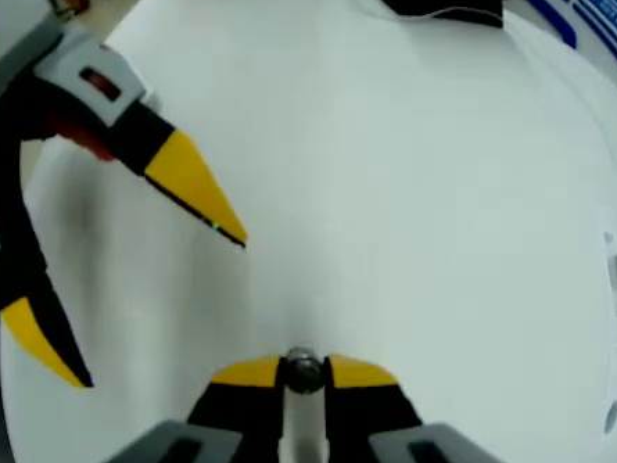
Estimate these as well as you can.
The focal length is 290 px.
Q1. Guess how far the spot at <361, 42> is from the lens. I need it in centimetres. Return JSON.
A1. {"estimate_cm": 24.6}

Q2. Depth of the spot at <118, 47> from the viewer? I need it in centimetres. Return JSON.
A2. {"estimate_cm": 23.0}

Q3. Quick one: the spot at <230, 114> or the spot at <376, 0>, which is farther out from the camera? Return JSON.
A3. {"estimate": "spot at <376, 0>"}

Q4. In this picture, how far from the camera is the spot at <88, 83>? I need it in centimetres. Return JSON.
A4. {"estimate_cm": 7.9}

Q5. Depth-wise, the spot at <354, 348> or the spot at <337, 27>: which comes first? Return JSON.
A5. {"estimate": "spot at <354, 348>"}

